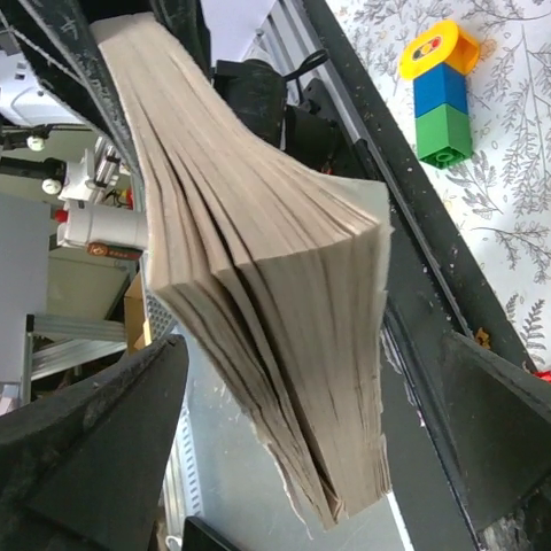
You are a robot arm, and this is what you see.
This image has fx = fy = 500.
Operator: how far is the fanned pages at pixel <265, 265> off the gripper centerline, left or right?
Robot: Left 0.3 in
